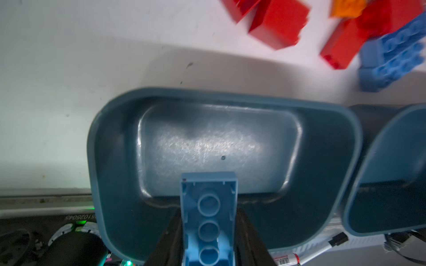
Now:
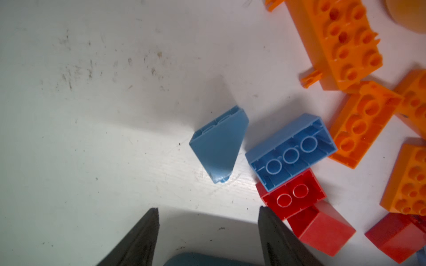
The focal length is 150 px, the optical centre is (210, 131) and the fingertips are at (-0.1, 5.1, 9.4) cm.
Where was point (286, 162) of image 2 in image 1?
out of view
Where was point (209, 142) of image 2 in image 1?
out of view
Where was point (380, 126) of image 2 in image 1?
out of view
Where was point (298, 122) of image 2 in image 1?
out of view
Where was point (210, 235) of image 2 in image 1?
[181, 75]
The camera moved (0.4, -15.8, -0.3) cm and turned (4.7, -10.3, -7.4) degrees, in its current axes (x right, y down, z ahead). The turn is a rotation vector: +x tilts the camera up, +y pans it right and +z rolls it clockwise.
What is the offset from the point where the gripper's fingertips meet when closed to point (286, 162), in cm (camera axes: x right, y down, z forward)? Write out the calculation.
Match in image 1: out of view, so can't triangulate
Depth ≈ 12.5 cm
Right of the camera ≈ 6.3 cm
Down from the camera ≈ 2.4 cm
Offset = (right, down, depth) - fingertips = (6.3, 2.4, 12.5) - (-0.1, 5.1, 9.4) = (6.4, -2.7, 3.1) cm
Between the fingers? no
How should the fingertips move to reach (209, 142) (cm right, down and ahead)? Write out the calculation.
Match in image 1: out of view, so can't triangulate
Depth ≈ 11.6 cm
Right of the camera = (x - centre x) × depth / focal length = (209 - 210) × 11.6 / 150 = -0.1 cm
Down from the camera = (y - centre y) × depth / focal length = (142 - 131) × 11.6 / 150 = 0.9 cm
Offset = (right, down, depth) - fingertips = (-0.1, 0.9, 11.6) - (-0.1, 5.1, 9.4) = (0.0, -4.2, 2.2) cm
Between the fingers? no
